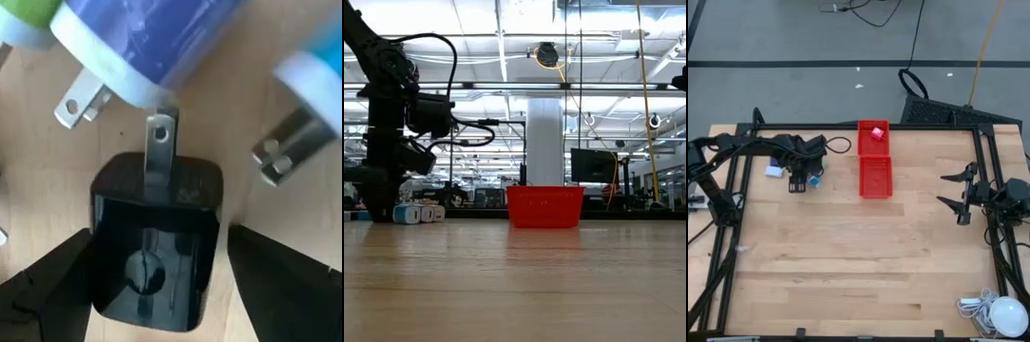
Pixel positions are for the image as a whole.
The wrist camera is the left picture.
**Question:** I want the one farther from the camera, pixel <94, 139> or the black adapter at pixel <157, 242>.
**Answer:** pixel <94, 139>

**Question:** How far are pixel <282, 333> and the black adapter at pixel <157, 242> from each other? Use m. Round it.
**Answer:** around 0.04 metres

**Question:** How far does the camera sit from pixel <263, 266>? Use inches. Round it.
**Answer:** around 3 inches

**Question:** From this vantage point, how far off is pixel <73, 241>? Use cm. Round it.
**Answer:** around 9 centimetres

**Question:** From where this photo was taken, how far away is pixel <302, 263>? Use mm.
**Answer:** around 81 millimetres

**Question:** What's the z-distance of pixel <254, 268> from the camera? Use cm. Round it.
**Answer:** around 9 centimetres

